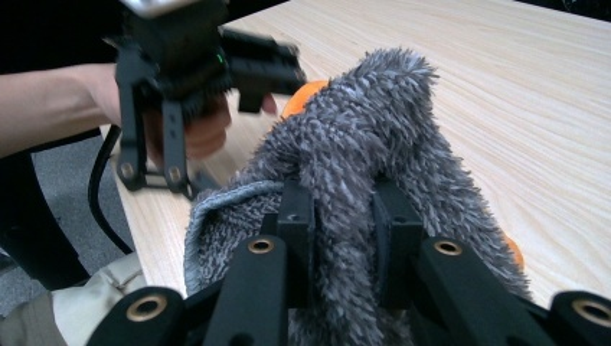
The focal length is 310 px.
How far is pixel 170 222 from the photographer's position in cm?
25.6

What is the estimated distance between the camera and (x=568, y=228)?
0.21 meters

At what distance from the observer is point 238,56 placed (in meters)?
0.20

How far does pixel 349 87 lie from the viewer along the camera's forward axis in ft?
0.29

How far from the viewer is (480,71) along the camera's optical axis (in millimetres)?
336

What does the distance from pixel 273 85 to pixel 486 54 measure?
0.29 meters

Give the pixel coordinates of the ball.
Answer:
[301, 94]

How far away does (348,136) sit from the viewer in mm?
83

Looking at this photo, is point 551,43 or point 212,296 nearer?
point 212,296

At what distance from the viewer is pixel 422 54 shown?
1.231ft

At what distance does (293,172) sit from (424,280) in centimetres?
4.7

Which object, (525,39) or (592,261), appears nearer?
(592,261)

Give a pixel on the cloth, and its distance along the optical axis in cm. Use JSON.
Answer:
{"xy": [375, 136], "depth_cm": 8.4}

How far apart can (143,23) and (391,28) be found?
364 millimetres

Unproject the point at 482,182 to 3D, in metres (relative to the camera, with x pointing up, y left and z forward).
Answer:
(-0.007, -0.138, 0.241)

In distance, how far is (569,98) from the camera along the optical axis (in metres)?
0.29

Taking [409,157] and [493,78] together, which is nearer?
[409,157]

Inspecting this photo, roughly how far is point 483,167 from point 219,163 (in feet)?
0.75

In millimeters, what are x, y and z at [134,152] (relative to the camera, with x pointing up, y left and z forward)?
(11, 82, 150)
